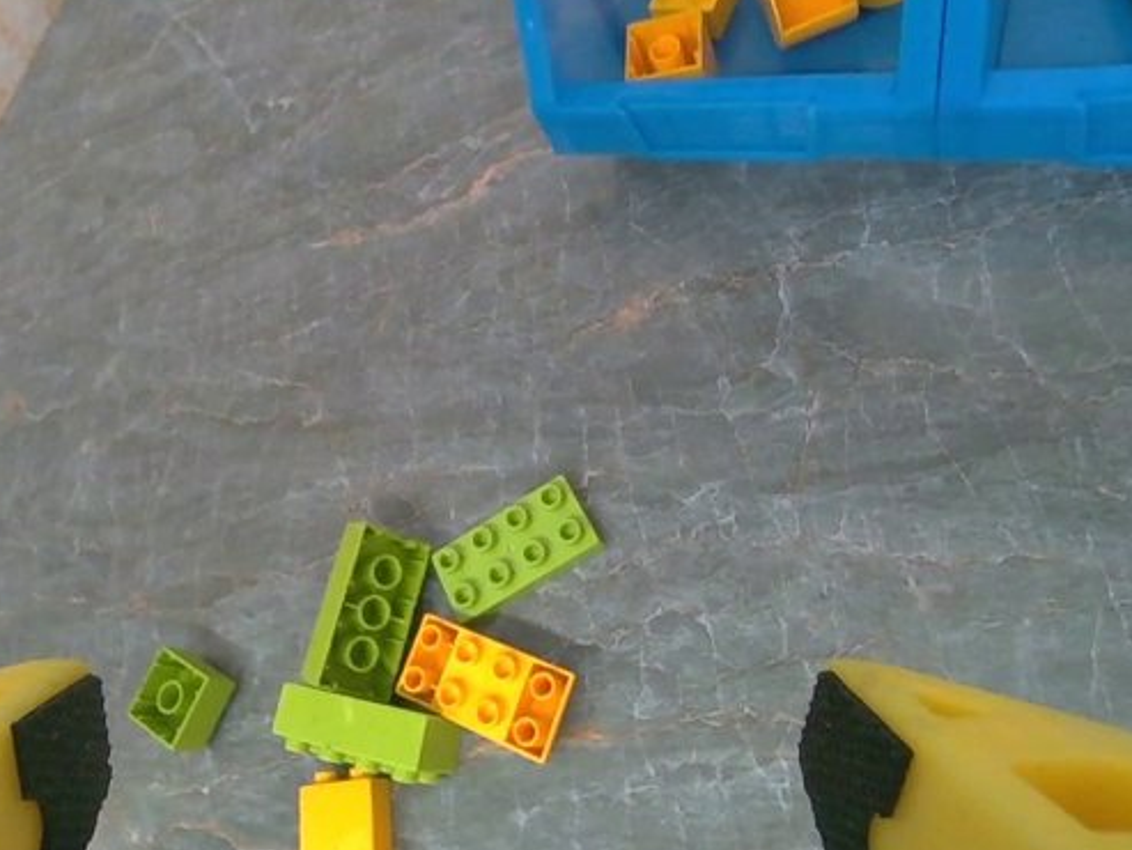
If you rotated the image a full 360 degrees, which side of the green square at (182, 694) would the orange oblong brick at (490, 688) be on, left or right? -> right
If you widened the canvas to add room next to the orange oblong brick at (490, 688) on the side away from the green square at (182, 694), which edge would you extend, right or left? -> right
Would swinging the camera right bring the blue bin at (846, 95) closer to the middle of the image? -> yes
